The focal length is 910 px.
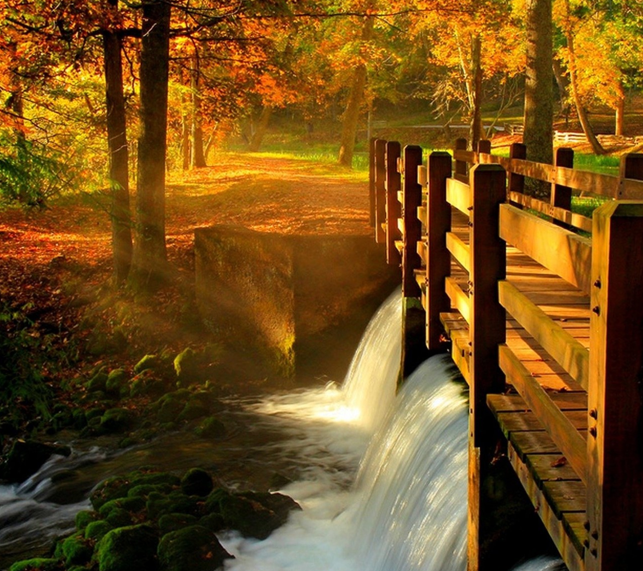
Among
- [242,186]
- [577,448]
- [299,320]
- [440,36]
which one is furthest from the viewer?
[440,36]

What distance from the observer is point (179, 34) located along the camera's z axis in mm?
14445

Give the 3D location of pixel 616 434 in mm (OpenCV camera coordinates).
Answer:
(935, 474, 2857)

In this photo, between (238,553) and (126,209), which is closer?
(238,553)

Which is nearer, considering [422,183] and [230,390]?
[422,183]

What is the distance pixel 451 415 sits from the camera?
729 cm

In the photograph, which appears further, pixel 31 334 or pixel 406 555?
pixel 31 334

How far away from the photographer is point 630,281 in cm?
275

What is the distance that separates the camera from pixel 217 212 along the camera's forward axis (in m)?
20.3

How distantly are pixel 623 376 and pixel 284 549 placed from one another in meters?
6.08

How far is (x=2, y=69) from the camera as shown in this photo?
1515 cm

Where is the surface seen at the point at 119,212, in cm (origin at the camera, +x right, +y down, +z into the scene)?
(-319, -116, 1438)

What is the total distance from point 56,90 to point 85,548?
10.7 metres

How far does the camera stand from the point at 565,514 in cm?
367

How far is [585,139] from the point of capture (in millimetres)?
46391

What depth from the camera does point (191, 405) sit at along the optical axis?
1244 cm

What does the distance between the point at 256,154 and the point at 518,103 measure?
31622mm

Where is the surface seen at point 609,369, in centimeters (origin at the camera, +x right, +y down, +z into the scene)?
(90, 26, 281)

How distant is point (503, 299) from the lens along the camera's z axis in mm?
4871

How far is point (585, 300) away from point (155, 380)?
25.9 ft

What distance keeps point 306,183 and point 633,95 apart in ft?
160

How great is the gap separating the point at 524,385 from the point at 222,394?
30.1 ft

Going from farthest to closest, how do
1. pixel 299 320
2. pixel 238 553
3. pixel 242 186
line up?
pixel 242 186, pixel 299 320, pixel 238 553
